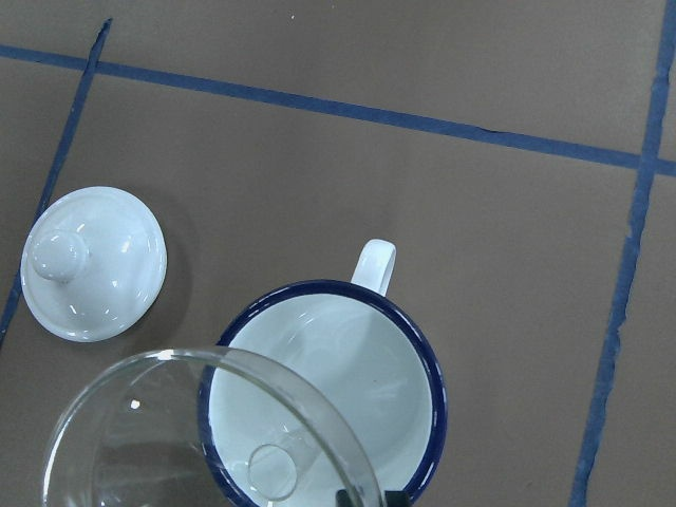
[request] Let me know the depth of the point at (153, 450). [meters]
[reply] 0.229 meters
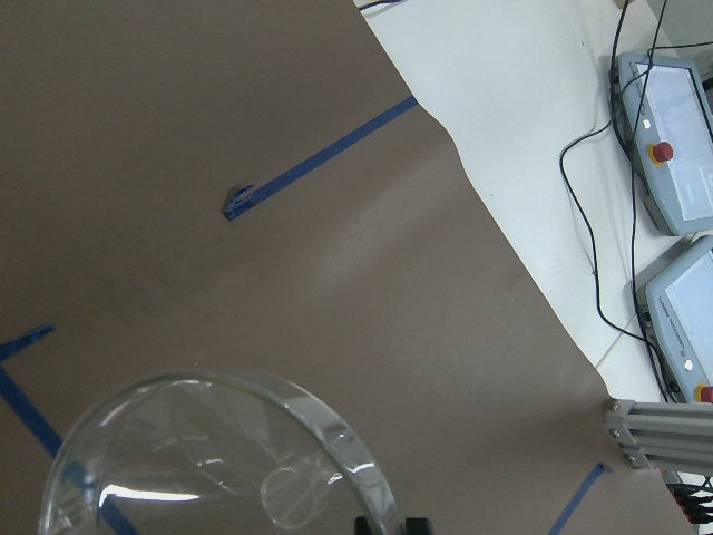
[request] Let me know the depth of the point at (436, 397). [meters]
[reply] 0.438 meters
